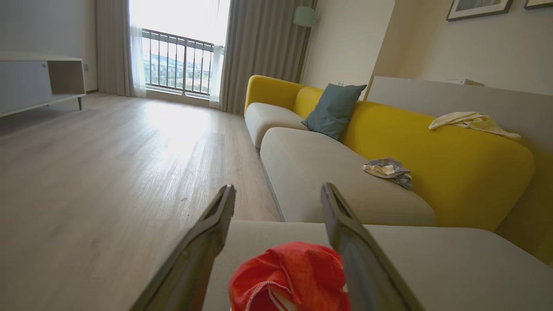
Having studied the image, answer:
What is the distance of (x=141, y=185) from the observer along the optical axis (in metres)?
1.14

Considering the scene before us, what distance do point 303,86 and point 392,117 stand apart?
1.53 meters

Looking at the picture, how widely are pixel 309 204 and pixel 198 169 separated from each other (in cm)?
91.1

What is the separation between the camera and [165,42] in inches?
115.90

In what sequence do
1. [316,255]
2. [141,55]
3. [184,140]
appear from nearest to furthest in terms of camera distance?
[316,255]
[184,140]
[141,55]

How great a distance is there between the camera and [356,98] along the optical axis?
144.3 centimetres

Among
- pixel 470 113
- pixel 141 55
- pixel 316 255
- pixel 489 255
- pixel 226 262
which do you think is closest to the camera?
pixel 316 255

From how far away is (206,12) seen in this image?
295.2 cm

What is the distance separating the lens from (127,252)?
0.76 m

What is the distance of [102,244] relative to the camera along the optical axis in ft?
2.51

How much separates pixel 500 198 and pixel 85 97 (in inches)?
140.31

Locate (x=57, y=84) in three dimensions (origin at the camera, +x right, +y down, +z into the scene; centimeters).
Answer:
(-181.6, -58.8, 170.5)

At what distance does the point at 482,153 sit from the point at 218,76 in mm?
3150

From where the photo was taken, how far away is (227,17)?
2954mm

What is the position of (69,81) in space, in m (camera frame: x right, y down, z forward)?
(-1.798, -0.646, 1.798)

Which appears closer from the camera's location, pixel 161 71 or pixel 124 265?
pixel 124 265

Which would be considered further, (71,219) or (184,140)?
(184,140)

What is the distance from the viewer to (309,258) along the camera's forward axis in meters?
0.28

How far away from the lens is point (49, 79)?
4.992ft

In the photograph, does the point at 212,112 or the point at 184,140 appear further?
the point at 212,112

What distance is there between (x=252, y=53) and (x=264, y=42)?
0.735 ft

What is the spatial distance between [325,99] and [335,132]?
0.33m

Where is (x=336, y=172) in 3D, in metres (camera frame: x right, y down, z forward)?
(0.250, 0.072, 0.892)
